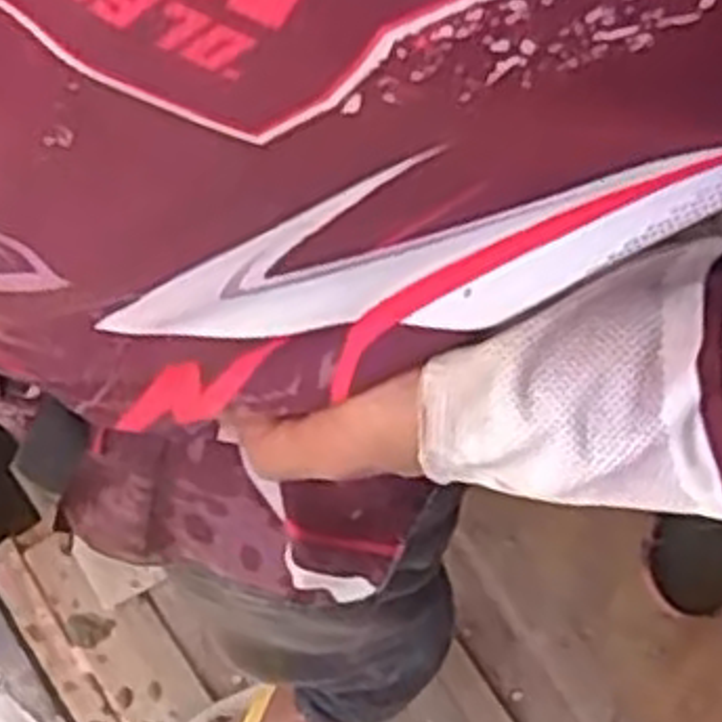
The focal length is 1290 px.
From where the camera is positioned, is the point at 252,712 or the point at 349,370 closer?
the point at 349,370

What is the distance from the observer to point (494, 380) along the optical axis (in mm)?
365

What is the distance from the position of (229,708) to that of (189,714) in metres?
0.051

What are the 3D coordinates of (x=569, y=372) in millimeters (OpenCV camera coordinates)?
(58, 3, 363)

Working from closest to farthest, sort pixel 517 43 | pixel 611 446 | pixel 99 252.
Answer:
pixel 517 43 → pixel 99 252 → pixel 611 446

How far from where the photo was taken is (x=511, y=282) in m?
0.355

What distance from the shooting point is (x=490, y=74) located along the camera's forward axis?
22.6 centimetres

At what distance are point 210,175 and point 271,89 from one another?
0.043m

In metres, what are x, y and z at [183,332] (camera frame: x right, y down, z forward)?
(-0.052, -0.008, 0.379)

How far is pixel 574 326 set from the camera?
0.366 metres

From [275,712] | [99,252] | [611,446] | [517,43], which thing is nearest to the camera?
[517,43]

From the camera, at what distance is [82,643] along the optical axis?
136.6 cm

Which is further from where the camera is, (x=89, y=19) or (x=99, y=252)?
(x=99, y=252)

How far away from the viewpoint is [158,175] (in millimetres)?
280

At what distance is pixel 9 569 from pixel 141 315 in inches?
44.52

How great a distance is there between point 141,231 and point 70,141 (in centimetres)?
3.6

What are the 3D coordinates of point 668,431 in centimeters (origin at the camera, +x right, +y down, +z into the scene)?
(8.3, 1.9, 35.1)

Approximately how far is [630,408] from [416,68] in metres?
0.159

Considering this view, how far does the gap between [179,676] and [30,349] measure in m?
1.005

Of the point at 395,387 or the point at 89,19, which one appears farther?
the point at 395,387

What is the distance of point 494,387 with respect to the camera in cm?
36.6

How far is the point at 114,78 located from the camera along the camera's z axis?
25.1cm

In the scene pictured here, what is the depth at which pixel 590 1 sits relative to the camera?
20.9 cm
